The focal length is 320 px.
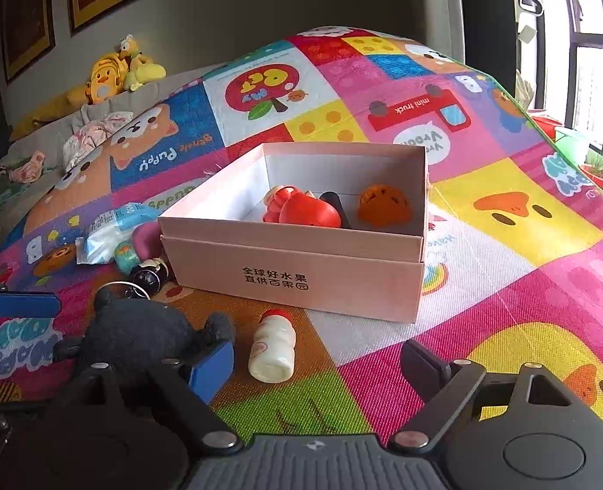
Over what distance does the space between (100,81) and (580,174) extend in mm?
1896

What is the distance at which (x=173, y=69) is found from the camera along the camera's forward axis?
1287 mm

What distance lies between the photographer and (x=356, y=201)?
1.220 ft

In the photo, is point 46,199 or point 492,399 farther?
point 46,199

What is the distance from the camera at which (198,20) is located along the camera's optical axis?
1.172 metres

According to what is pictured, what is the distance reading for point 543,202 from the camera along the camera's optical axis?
1.163 ft

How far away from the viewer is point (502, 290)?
0.720 ft

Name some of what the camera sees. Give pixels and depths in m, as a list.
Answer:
- small white bottle [273,348]: 0.179 m
- orange ball [383,204]: 0.321 m

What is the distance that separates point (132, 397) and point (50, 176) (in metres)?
1.739

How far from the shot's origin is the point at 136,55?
128.4cm

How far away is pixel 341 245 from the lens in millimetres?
200

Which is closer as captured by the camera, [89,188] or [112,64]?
[89,188]

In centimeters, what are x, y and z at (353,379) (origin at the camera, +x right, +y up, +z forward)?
(3.1, -8.0, 18.0)

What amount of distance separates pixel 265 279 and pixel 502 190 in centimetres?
34.7

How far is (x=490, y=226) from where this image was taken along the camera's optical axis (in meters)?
0.303

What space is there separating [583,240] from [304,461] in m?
0.410

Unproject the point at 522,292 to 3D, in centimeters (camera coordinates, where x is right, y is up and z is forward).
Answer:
(17.5, -3.5, 21.3)

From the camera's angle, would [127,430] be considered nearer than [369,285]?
Yes
